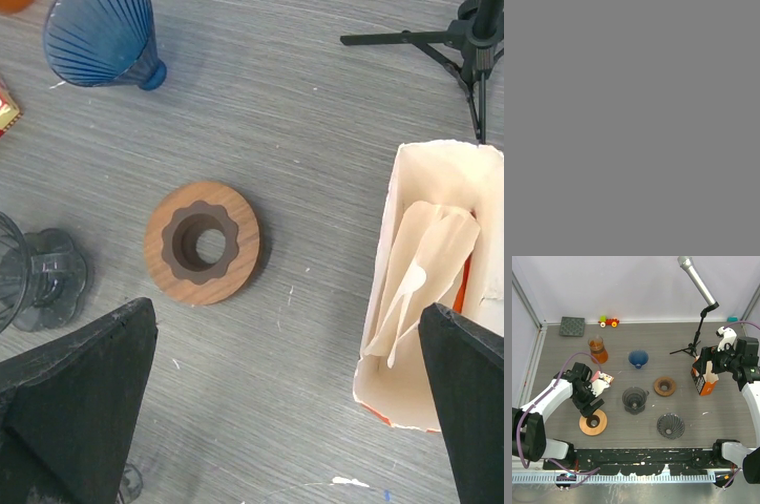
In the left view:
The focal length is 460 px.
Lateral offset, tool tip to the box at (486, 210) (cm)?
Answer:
Maybe 9.9 cm to the right.
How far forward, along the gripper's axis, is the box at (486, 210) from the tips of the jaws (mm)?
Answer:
81 mm or so.
